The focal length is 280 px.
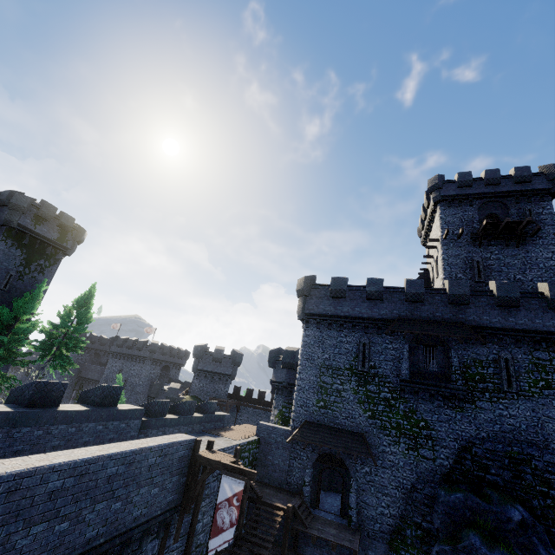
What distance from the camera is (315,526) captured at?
56.7 feet

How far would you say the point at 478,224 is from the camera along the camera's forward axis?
2859 cm

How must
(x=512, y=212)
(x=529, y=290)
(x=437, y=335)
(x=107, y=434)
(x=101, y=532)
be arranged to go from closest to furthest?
(x=101, y=532) < (x=107, y=434) < (x=437, y=335) < (x=529, y=290) < (x=512, y=212)

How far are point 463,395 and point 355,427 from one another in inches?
305

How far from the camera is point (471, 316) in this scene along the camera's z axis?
67.1 feet

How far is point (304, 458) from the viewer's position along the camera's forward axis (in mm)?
20625

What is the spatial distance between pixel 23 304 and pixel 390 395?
105 ft

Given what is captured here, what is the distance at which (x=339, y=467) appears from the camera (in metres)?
20.2

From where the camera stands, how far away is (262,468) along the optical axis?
69.4 ft

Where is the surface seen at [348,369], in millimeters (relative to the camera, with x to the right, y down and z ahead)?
(5623, 7348, 22078)

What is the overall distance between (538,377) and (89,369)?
7070 cm

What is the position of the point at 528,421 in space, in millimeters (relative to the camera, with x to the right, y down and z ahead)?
(15846, 9059, 17516)

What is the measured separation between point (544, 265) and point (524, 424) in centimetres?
1575

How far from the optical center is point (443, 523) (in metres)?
15.3

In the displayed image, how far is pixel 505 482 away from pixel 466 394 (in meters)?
4.90

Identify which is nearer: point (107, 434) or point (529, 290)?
point (107, 434)

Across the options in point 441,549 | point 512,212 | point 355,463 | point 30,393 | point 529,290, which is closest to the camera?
point 30,393

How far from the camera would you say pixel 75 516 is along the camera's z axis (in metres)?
8.20

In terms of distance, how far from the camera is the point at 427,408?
63.8 feet

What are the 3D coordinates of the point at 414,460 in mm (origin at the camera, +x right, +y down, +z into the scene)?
(9179, 12248, 18531)

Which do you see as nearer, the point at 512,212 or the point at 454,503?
the point at 454,503

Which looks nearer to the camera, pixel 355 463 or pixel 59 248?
pixel 355 463

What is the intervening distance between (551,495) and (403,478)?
760cm
